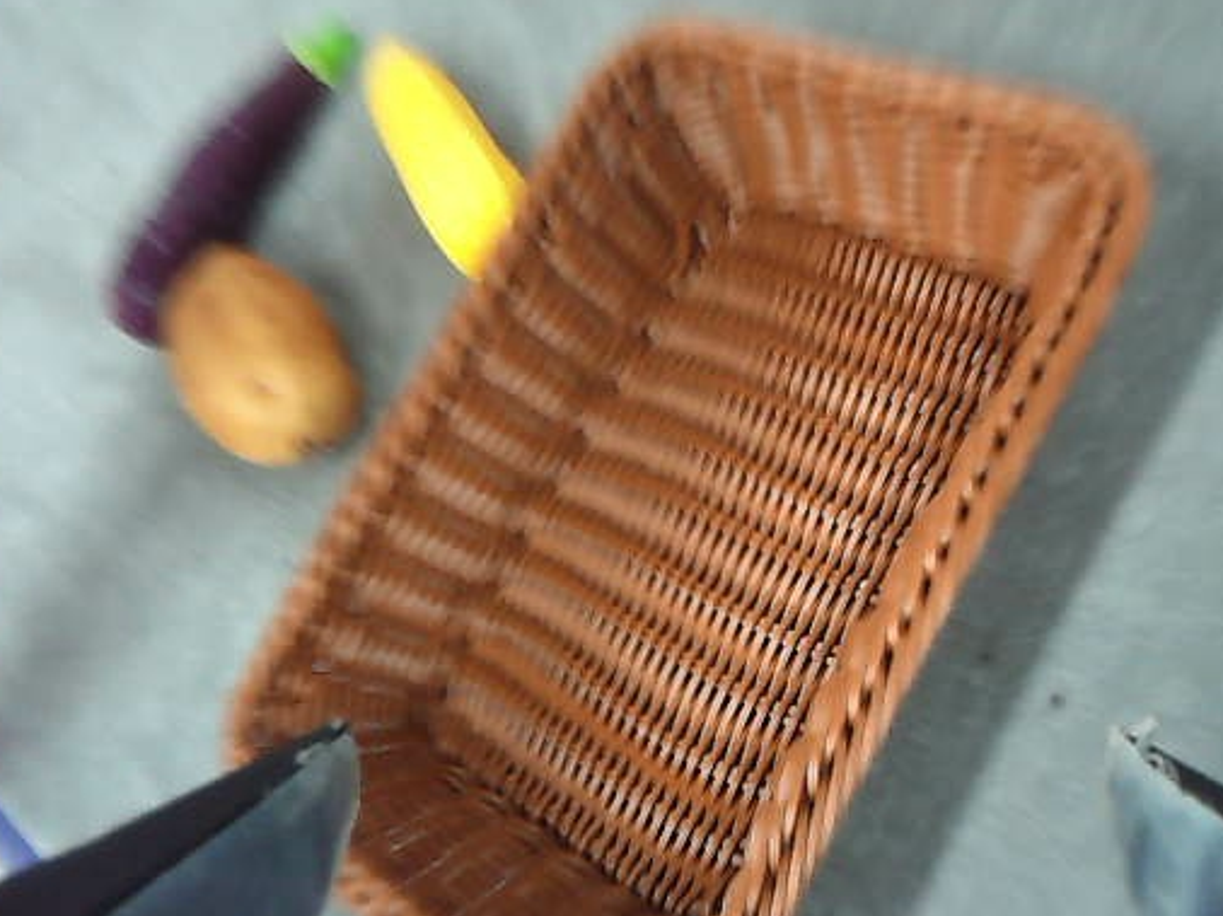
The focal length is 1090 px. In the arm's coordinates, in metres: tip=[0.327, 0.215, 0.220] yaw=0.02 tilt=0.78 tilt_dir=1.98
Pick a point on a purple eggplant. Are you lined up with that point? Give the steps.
Purple eggplant: at (218, 192)
Where the gripper would land if lowered straight down: (995, 857)
Gap right in the image ≈ -0.305 m
Gap up in the image ≈ 0.272 m
Image right, in the arm's axes = (cos(yaw), sin(yaw)) = (cos(0.02), sin(0.02)) = (1.000, 0.020)
Image up, in the arm's axes = (-sin(yaw), cos(yaw)) = (-0.020, 1.000)
Move = gap right × image right + gap up × image up = -0.305 × (1.000, 0.020) + 0.272 × (-0.020, 1.000) = (-0.310, 0.266) m
New position = tip + move = (0.327, 0.215) + (-0.310, 0.266) = (0.017, 0.481) m
Length of the move = √((-0.310)² + 0.266²) = 0.408 m
Lined up (within 0.02 m)? 0.408 ≥ 0.02, so no
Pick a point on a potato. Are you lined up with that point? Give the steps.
Potato: at (267, 380)
Where the gripper would land if lowered straight down: (995, 857)
Gap right in the image ≈ -0.250 m
Gap up in the image ≈ 0.168 m
Image right, in the arm's axes = (cos(yaw), sin(yaw)) = (cos(0.02), sin(0.02)) = (1.000, 0.020)
Image up, in the arm's axes = (-sin(yaw), cos(yaw)) = (-0.020, 1.000)
Move = gap right × image right + gap up × image up = -0.250 × (1.000, 0.020) + 0.168 × (-0.020, 1.000) = (-0.253, 0.163) m
New position = tip + move = (0.327, 0.215) + (-0.253, 0.163) = (0.074, 0.378) m
Length of the move = √((-0.253)² + 0.163²) = 0.301 m
Lined up (within 0.02 m)? 0.301 ≥ 0.02, so no
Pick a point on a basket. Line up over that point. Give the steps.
Basket: at (617, 607)
Where the gripper would land if lowered straight down: (995, 857)
Gap right in the image ≈ -0.116 m
Gap up in the image ≈ 0.079 m
Image right, in the arm's axes = (cos(yaw), sin(yaw)) = (cos(0.02), sin(0.02)) = (1.000, 0.020)
Image up, in the arm's axes = (-sin(yaw), cos(yaw)) = (-0.020, 1.000)
Move = gap right × image right + gap up × image up = -0.116 × (1.000, 0.020) + 0.079 × (-0.020, 1.000) = (-0.118, 0.077) m
New position = tip + move = (0.327, 0.215) + (-0.118, 0.077) = (0.209, 0.292) m
Length of the move = √((-0.118)² + 0.077²) = 0.141 m
Lined up to begin with (within 0.02 m)? 0.141 ≥ 0.02, so no
